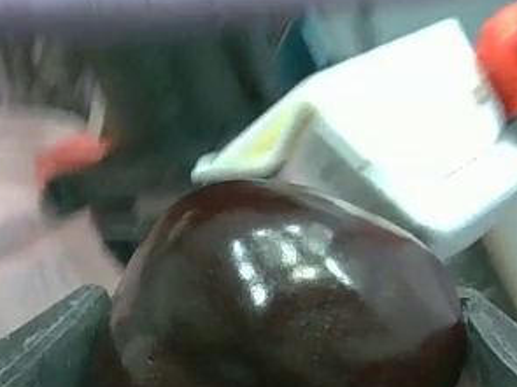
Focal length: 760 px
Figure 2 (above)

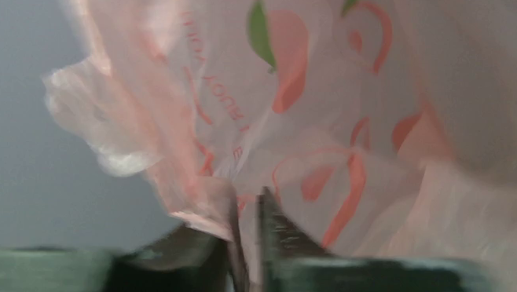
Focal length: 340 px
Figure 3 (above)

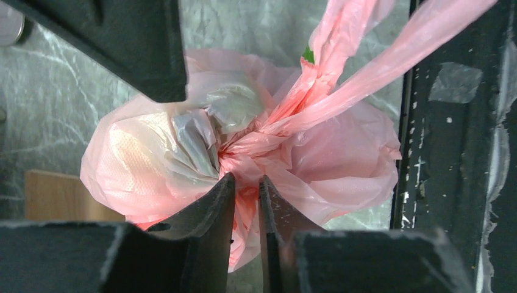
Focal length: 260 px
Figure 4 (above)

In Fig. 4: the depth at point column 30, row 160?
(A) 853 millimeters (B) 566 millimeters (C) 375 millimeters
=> C
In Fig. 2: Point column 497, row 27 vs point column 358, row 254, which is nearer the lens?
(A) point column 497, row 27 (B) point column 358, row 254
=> B
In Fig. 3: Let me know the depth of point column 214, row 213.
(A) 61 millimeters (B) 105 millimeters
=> B
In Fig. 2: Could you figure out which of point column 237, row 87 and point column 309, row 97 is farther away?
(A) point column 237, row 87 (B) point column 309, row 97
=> A
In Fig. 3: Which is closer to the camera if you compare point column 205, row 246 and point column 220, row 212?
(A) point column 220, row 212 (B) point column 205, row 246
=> B
